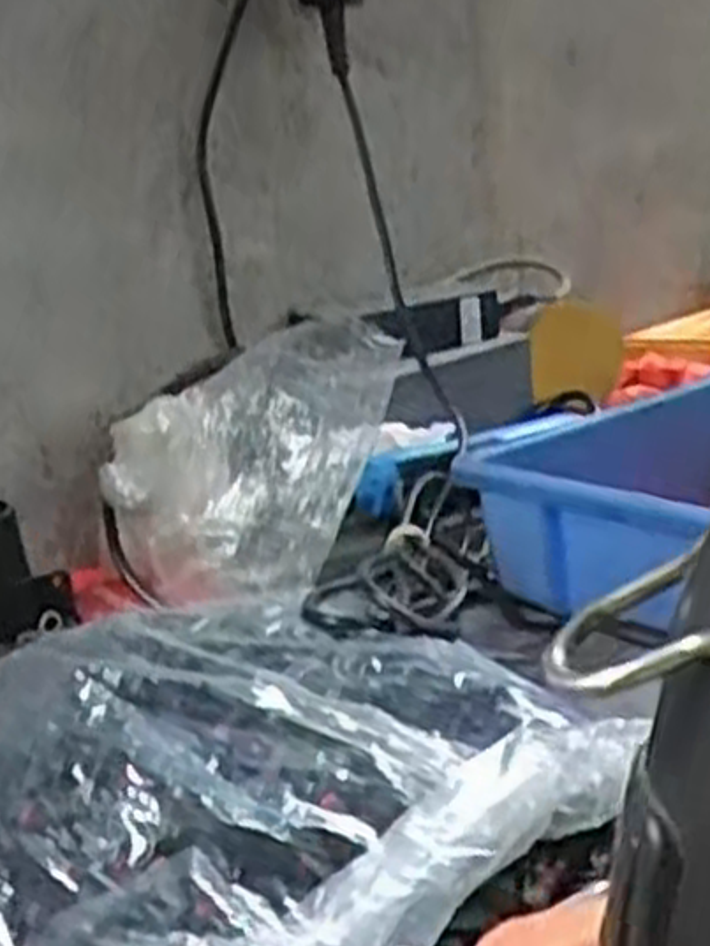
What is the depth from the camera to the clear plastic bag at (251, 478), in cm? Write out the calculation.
Opposite edges: (109, 430), (382, 428)
True size across the view ~ 14.4 cm
Size in pixels = sqrt((382 - 109)**2 + (430 - 428)**2) = 273 px
Focal length ~ 1310 px
Distance from the camera = focal length * true size / size in pixels = 1310 * 14.4 / 273 = 69.1 cm
